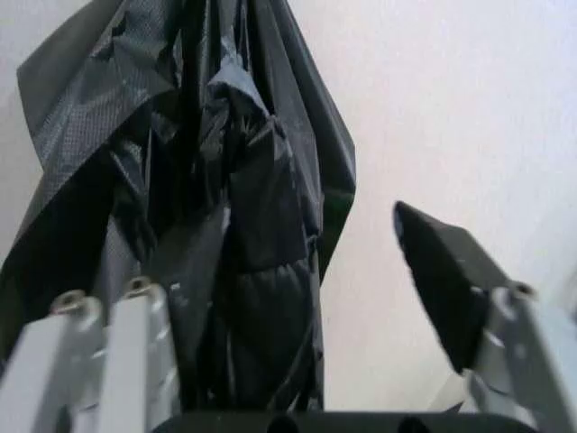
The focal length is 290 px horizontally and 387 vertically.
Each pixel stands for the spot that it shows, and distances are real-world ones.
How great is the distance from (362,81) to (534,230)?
0.65 metres

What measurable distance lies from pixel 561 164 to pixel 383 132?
21.52 inches

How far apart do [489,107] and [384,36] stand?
246 millimetres

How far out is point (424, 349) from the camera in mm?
666

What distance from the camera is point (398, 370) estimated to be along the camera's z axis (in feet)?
2.11

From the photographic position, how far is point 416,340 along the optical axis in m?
0.63

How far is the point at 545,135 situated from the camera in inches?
21.86

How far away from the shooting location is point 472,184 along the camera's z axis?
0.50m

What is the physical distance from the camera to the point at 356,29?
29.0 cm

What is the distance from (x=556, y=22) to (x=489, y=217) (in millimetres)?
259

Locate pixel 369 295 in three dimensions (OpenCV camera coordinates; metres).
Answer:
(0.135, 0.095, 0.478)

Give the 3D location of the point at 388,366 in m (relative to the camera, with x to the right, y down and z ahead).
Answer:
(0.215, 0.236, 0.617)

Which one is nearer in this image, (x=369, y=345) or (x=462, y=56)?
(x=462, y=56)

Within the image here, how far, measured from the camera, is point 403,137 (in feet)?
1.24

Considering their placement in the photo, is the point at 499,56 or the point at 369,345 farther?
the point at 369,345

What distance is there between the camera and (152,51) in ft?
0.46

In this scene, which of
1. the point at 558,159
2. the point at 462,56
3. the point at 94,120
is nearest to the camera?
the point at 94,120

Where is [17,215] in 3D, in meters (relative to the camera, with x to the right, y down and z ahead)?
(-0.201, -0.001, 0.217)

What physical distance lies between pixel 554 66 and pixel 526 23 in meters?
0.13

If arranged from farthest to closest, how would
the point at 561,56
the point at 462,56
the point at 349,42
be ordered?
the point at 561,56, the point at 462,56, the point at 349,42

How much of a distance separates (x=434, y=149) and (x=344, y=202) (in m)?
0.23

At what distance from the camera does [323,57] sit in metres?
0.28

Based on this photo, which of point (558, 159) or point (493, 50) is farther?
point (558, 159)
